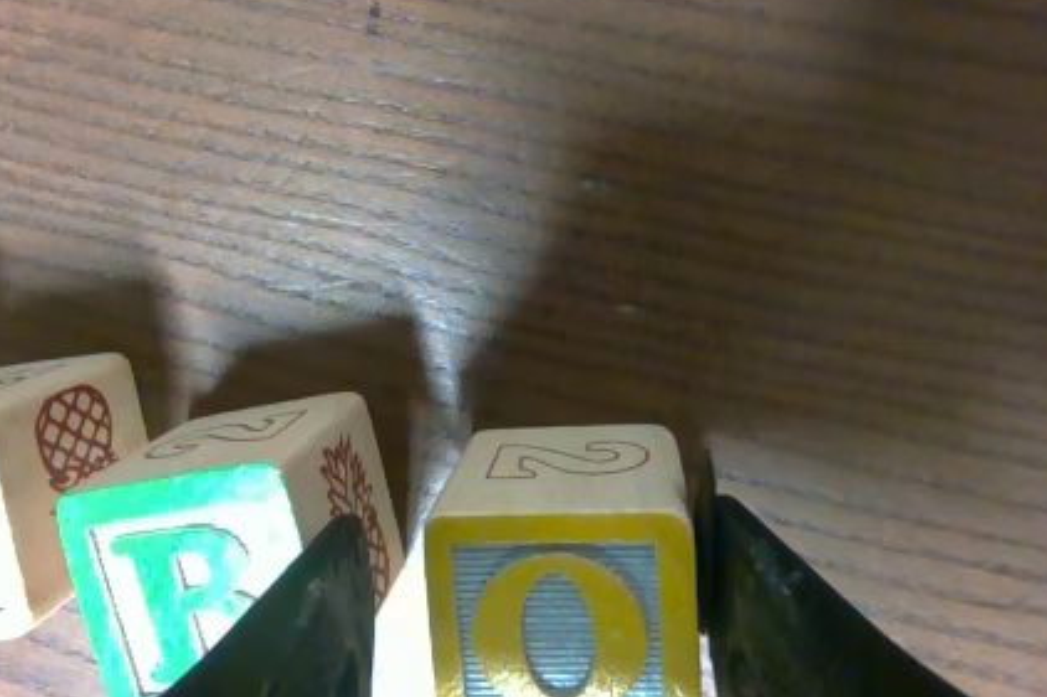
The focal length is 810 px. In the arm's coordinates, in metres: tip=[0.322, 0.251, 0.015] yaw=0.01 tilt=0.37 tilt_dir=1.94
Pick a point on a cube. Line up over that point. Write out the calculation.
Cube: pixel (561, 551)
Going straight down, the gripper lands at: (516, 582)
Error right in the image ≈ 0.006 m
Error up in the image ≈ 0.008 m
Image right, in the arm's axes = (cos(yaw), sin(yaw)) = (cos(0.01), sin(0.01)) = (1.000, 0.010)
Image up, in the arm's axes = (-sin(yaw), cos(yaw)) = (-0.010, 1.000)
Move = error right × image right + error up × image up = 0.006 × (1.000, 0.010) + 0.008 × (-0.010, 1.000) = (0.006, 0.008) m
Goal = tip + move = (0.322, 0.251) + (0.006, 0.008) = (0.328, 0.259) m
Distance to move = √(0.006² + 0.008²) = 0.010 m
Lined up before the move (within 0.02 m)? 0.010 < 0.02, so yes
